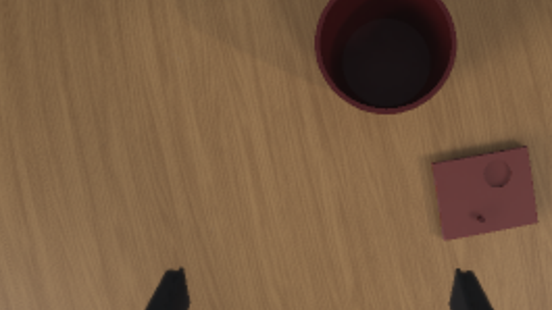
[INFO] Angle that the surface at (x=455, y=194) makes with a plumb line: 90 degrees
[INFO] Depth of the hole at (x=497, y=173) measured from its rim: 3 mm
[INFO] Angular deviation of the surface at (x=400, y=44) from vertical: 90 degrees
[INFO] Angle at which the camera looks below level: 78 degrees
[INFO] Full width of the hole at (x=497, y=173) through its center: 21 mm
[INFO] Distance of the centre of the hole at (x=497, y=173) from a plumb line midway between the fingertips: 95 mm
